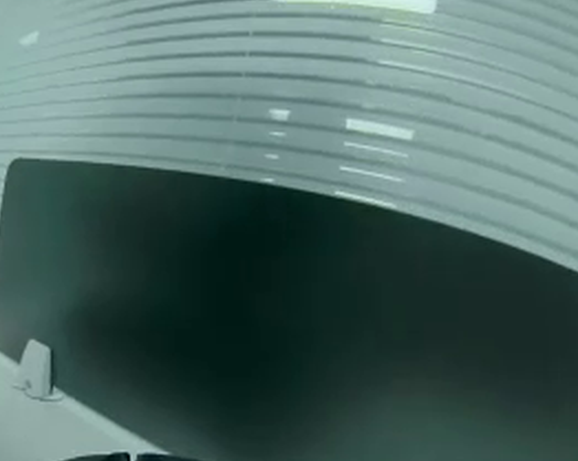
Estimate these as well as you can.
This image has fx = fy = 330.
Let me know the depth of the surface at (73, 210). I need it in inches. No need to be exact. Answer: 11
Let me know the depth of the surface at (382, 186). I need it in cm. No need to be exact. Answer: 28
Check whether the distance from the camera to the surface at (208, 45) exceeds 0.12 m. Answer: Yes.
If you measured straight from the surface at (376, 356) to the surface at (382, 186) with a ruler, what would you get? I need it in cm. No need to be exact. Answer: 13
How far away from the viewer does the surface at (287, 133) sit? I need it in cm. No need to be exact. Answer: 29
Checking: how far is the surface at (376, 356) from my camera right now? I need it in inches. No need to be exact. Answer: 9
